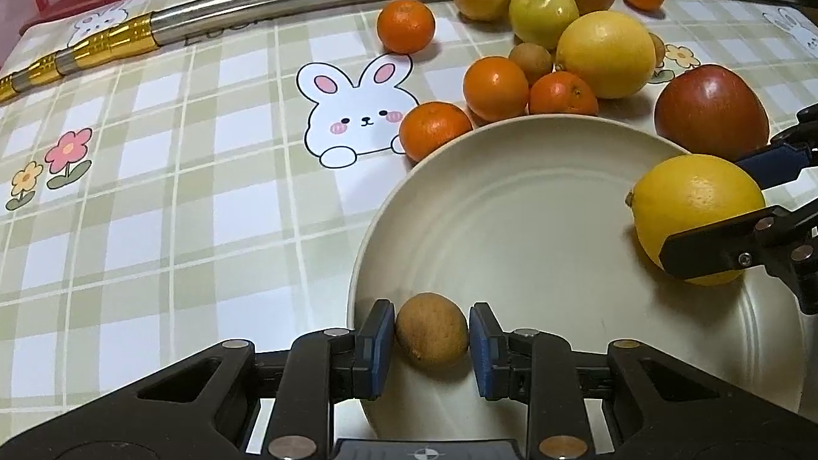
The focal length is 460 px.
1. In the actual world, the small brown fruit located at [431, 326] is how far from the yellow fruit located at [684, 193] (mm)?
97
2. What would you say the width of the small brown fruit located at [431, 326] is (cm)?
2.1
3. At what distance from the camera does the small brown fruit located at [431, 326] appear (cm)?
13.5
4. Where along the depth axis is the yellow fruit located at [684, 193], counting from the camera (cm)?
14.3
